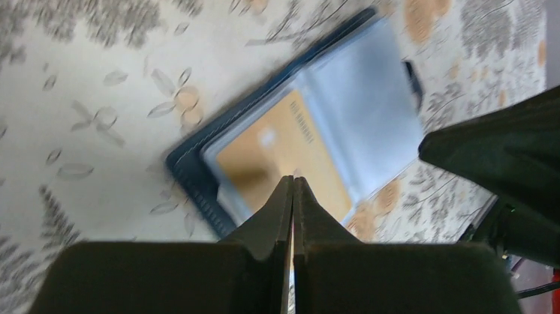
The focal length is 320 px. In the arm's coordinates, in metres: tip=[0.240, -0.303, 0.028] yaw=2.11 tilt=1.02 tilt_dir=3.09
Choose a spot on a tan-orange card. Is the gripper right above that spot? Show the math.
Tan-orange card: pixel (278, 149)
Where the gripper would land: (264, 174)
Offset right in the picture ≈ -0.001 m
Offset up in the picture ≈ 0.014 m
Picture right, in the arm's axes = (cos(yaw), sin(yaw)) = (cos(2.11), sin(2.11)) = (-0.513, 0.858)
Picture up, in the arm's axes = (-sin(yaw), cos(yaw)) = (-0.858, -0.513)
Move = offset right × picture right + offset up × picture up = -0.001 × (-0.513, 0.858) + 0.014 × (-0.858, -0.513) = (-0.011, -0.008) m
New position = tip + move = (0.240, -0.303) + (-0.011, -0.008) = (0.229, -0.311) m
Length of the move = √((-0.011)² + (-0.008)²) = 0.014 m
Lined up (within 0.02 m)? 0.014 < 0.02, so yes
